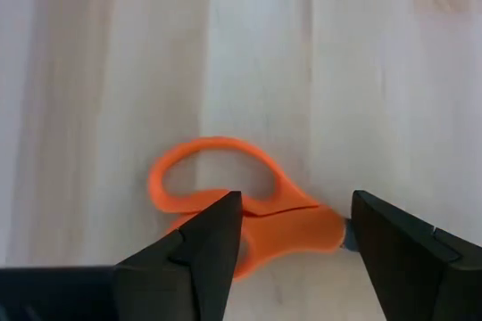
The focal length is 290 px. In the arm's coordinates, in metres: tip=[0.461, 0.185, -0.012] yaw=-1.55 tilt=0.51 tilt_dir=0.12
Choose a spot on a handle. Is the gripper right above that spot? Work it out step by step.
Handle: pixel (287, 199)
Spot straight below the gripper: (304, 208)
Error right in the picture ≈ -0.006 m
Error up in the picture ≈ 0.004 m
Picture right, in the arm's axes = (cos(yaw), sin(yaw)) = (cos(-1.55), sin(-1.55)) = (0.021, -1.000)
Picture up, in the arm's axes = (-sin(yaw), cos(yaw)) = (1.000, 0.021)
Move = error right · picture right + error up · picture up = -0.006 · (0.021, -1.000) + 0.004 · (1.000, 0.021) = (0.004, 0.006) m
Goal = tip + move = (0.461, 0.185) + (0.004, 0.006) = (0.465, 0.191) m
Distance to move = √(0.004² + 0.006²) = 0.007 m
Lined up (within 0.02 m)? 0.007 < 0.02, so yes
